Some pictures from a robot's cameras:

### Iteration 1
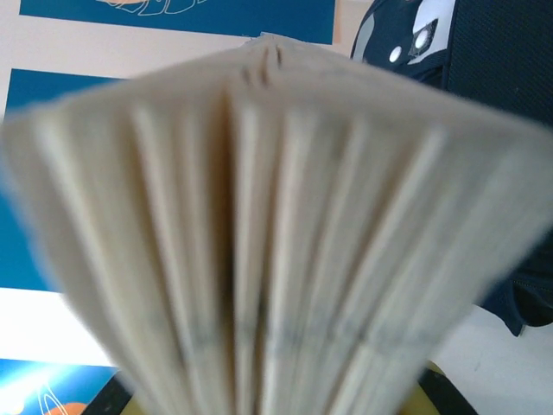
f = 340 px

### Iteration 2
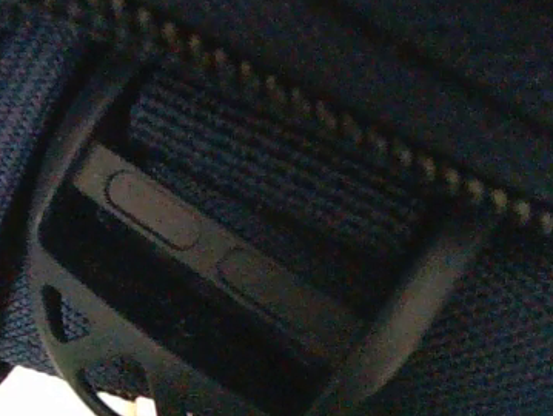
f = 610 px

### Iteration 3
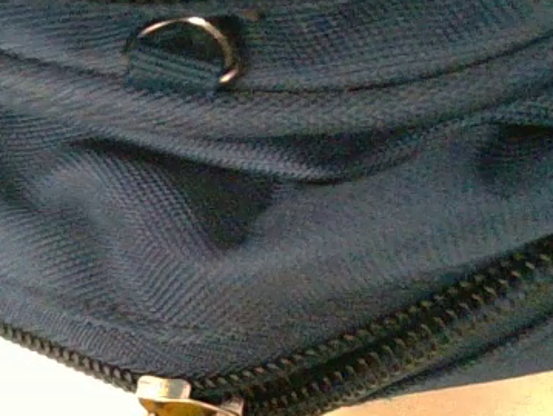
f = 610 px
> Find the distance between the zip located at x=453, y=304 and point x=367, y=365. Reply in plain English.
Roughly 1.4 cm.
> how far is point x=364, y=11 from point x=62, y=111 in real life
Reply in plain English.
approx 3.6 cm
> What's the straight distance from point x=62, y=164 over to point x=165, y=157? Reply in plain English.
Looks like 1.4 cm.
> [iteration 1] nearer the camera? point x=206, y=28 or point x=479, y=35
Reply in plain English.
It looks like point x=479, y=35 is nearer.
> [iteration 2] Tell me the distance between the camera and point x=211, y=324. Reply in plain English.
Maybe 5.9 cm.
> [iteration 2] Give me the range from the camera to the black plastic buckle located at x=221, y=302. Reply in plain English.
5.7 cm.
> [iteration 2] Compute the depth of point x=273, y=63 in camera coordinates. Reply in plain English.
Approximately 4.9 cm.
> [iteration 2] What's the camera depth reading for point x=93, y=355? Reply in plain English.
5.9 cm or so.
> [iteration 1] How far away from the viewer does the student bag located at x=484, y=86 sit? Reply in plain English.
Depth: 21.1 cm.
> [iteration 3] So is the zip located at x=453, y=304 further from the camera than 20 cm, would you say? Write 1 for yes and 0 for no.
0
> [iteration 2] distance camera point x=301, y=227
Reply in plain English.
Roughly 5.6 cm.
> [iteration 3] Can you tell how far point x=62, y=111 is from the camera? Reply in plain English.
Approximately 7.0 cm.
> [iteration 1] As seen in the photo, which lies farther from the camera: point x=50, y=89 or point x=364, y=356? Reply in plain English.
Point x=50, y=89, I'd say.
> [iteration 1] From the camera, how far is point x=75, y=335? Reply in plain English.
Estimated at 59.9 cm.
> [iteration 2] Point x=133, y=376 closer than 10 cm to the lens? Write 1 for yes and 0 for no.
1
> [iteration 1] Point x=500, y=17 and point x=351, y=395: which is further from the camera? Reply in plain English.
That would be point x=500, y=17.
